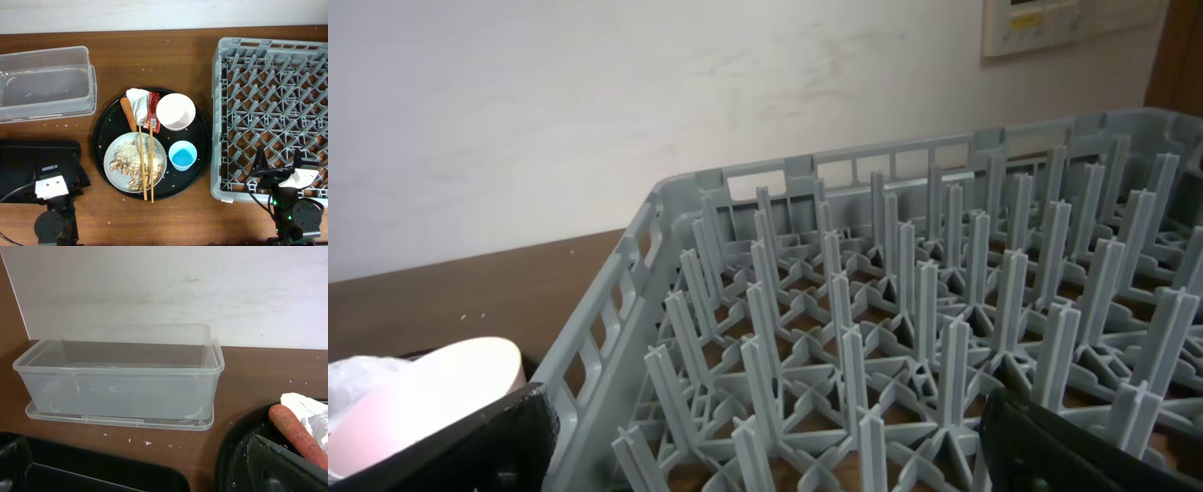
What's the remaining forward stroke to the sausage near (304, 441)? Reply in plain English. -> Ignoring sideways offset, the sausage near (304, 441) is ahead of the fingertips along the tool axis by 14.0 cm.
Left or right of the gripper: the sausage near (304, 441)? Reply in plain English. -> Horizontally, the sausage near (304, 441) is offset from the gripper to the right.
